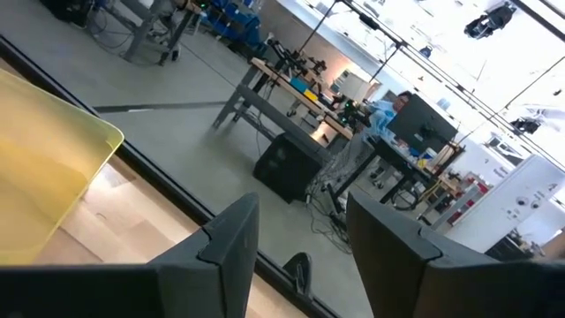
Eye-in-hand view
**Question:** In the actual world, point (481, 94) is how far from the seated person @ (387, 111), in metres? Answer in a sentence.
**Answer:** As the crow flies, point (481, 94) to the seated person @ (387, 111) is 1.72 metres.

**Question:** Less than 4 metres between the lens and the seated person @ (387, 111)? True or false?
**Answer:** true

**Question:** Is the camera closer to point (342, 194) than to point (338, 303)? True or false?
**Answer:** false

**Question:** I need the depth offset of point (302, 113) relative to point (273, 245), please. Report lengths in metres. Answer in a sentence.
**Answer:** The depth gap between point (273, 245) and the farther point (302, 113) is 1.78 metres.

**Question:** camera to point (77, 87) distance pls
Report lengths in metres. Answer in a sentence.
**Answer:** From the viewpoint of this photo, point (77, 87) is 2.04 metres away.

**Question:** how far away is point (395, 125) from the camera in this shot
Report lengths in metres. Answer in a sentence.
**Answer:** The range from the camera to point (395, 125) is 2.88 metres.

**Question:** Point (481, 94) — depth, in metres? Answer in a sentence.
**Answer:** From where the picture was taken, point (481, 94) is about 3.68 metres away.

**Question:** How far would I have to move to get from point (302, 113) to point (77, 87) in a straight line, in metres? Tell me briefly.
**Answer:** Straight-line distance, point (302, 113) to point (77, 87): 2.54 metres.

